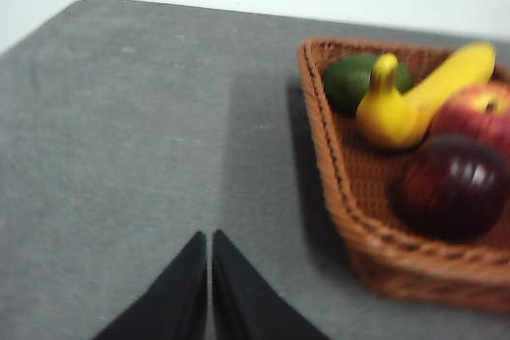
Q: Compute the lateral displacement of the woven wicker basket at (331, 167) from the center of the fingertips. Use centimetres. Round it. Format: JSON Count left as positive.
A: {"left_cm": -7}
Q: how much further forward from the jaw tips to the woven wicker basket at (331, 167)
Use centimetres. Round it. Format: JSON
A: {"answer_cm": 13}
